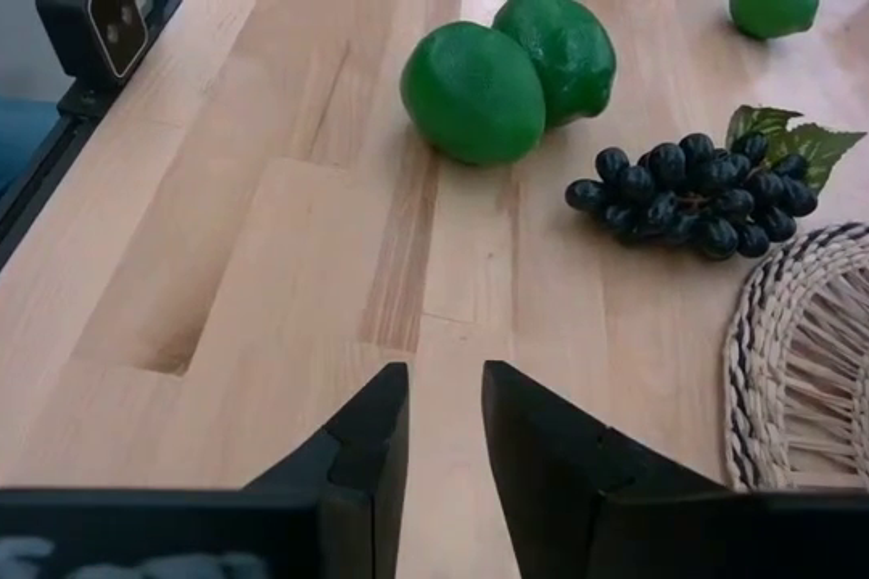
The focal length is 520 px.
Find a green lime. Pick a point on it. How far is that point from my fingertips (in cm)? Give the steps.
Where the fingertips would meet: pixel (443, 381), depth ≈ 10.9 cm
Green lime: pixel (472, 89), depth ≈ 25.8 cm
Forward = object depth − fingertip depth = 25.8 − 10.9 = 14.9 cm
Right of the fingertips ≈ 2.9 cm
Down from the fingertips ≈ -12.0 cm
Total distance = √(forward² + right² + down²) = √(14.9² + 2.9² + (-12.0)²) = 19.3 cm
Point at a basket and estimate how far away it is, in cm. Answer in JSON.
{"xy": [815, 348], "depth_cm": 26.7}
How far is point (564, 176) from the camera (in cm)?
31.0
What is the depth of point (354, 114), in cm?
30.8
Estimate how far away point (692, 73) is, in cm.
39.1
